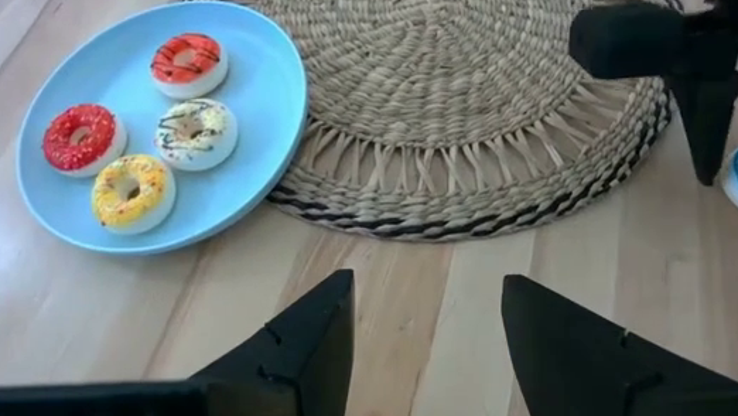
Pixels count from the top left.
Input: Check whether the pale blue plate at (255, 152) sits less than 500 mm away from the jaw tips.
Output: Yes.
